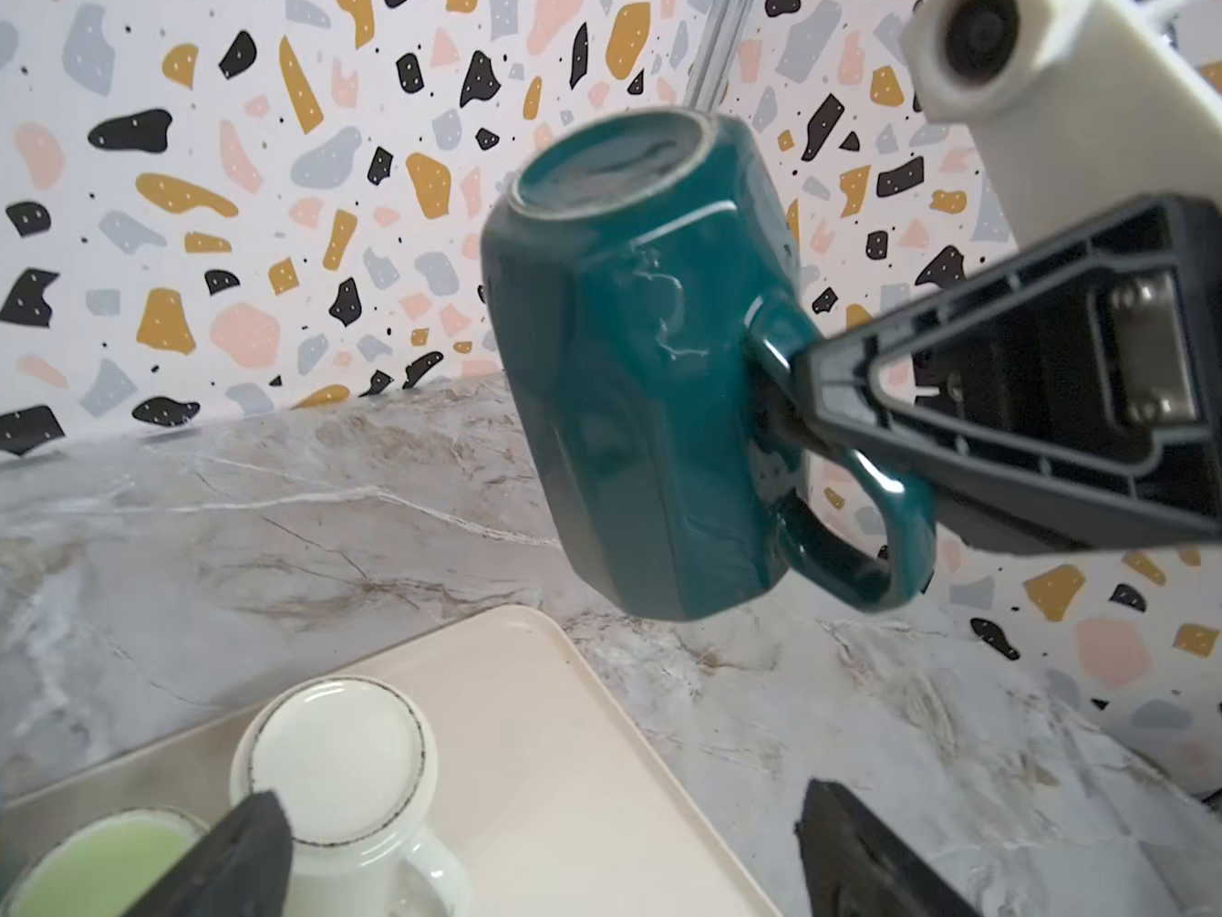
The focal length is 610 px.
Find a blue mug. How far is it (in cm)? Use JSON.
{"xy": [653, 328], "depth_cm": 12.4}
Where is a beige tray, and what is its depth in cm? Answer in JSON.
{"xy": [616, 899], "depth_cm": 31.7}
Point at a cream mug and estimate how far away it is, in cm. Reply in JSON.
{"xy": [336, 747], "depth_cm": 25.7}
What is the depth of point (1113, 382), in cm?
12.4
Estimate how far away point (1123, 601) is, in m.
0.54
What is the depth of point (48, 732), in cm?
30.8
